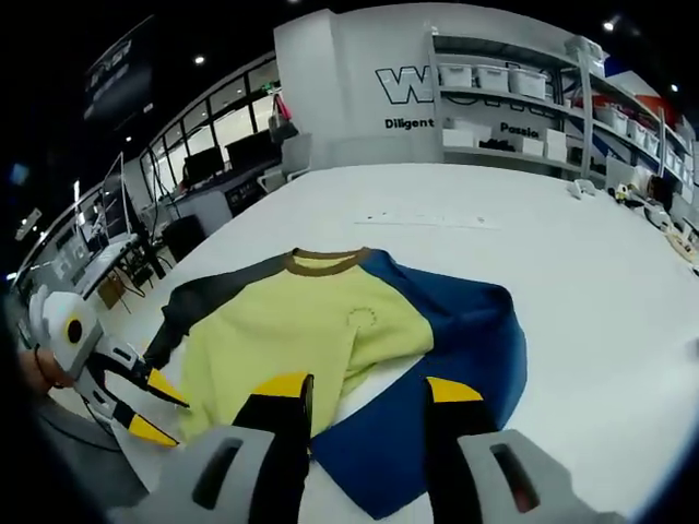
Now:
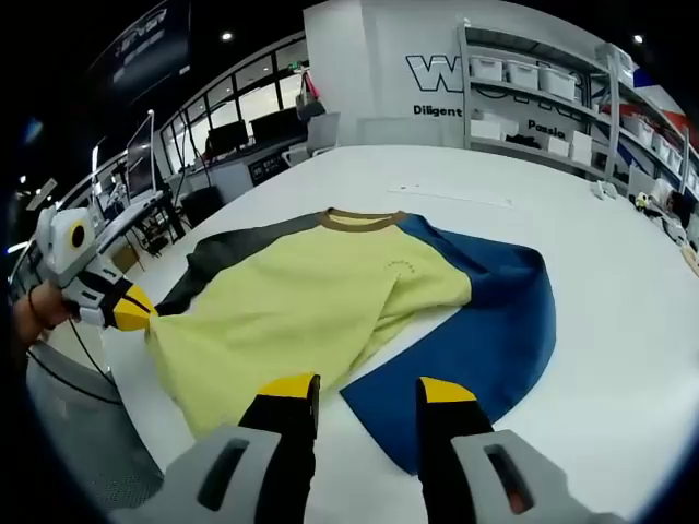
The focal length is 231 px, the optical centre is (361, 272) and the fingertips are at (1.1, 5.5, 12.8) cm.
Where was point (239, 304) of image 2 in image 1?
[212, 360]
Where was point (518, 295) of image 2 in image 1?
[483, 337]
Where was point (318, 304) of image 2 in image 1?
[283, 359]
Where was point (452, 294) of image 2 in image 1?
[413, 343]
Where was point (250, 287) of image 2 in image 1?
[221, 342]
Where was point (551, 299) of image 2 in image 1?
[520, 338]
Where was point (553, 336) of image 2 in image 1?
[522, 377]
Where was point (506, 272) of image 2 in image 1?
[470, 315]
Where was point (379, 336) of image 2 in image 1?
[345, 390]
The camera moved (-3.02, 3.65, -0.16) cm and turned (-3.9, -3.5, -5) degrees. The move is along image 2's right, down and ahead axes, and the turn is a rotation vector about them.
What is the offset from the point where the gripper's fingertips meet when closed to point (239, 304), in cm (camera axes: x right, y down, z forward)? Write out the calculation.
Match in image 1: (212, 360)
Lens distortion: too large to triangulate
Estimated depth ≈ 23.9 cm
Right of the camera ≈ -14.1 cm
Down from the camera ≈ 3.7 cm
From the fingertips = (right, down, depth) - fingertips = (-14.1, 3.7, 23.9) - (1.1, 5.5, 12.8) = (-15.2, -1.8, 11.1) cm
Between the fingers? no
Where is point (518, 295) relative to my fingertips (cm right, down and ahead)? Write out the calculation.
Match in image 1: (483, 337)
Lens distortion: too large to triangulate
Estimated depth ≈ 17.9 cm
Right of the camera ≈ 14.6 cm
Down from the camera ≈ 2.1 cm
From the fingertips = (right, down, depth) - fingertips = (14.6, 2.1, 17.9) - (1.1, 5.5, 12.8) = (13.5, -3.4, 5.1) cm
Between the fingers? no
